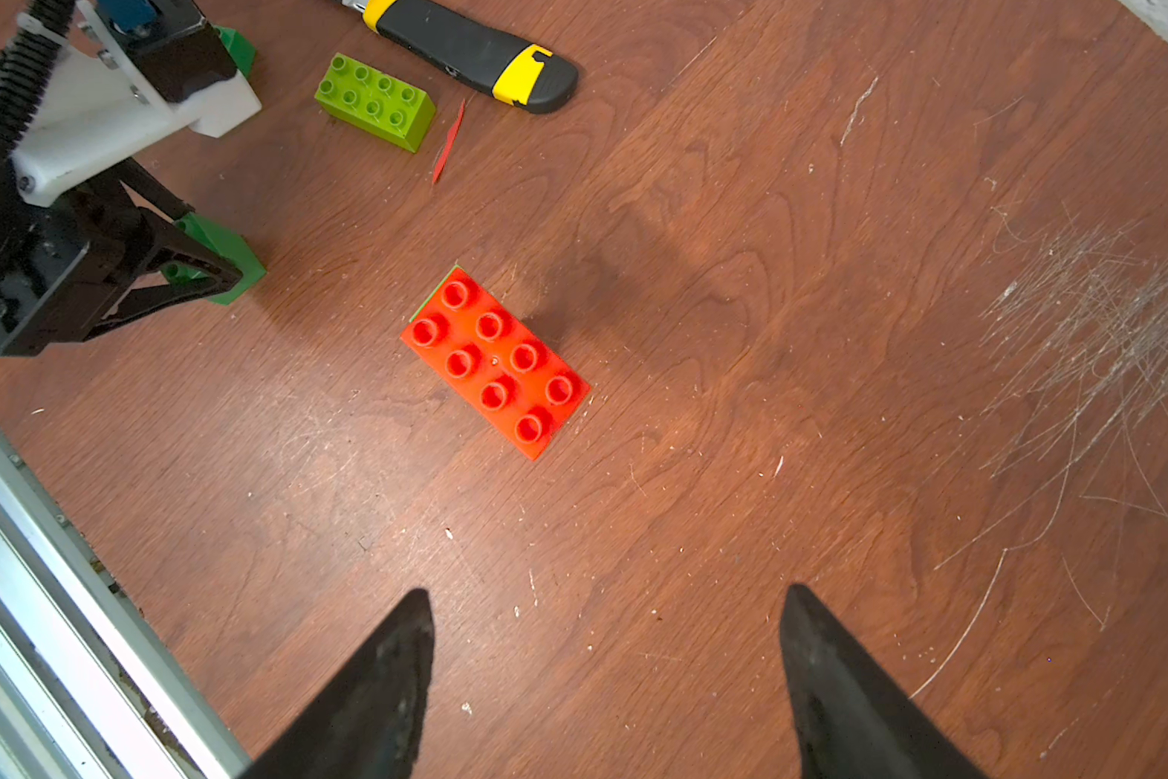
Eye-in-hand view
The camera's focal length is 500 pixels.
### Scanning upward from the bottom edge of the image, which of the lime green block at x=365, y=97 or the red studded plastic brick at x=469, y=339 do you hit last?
the lime green block

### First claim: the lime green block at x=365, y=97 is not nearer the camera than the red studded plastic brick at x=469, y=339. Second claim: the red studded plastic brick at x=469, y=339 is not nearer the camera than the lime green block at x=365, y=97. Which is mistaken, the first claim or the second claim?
the second claim

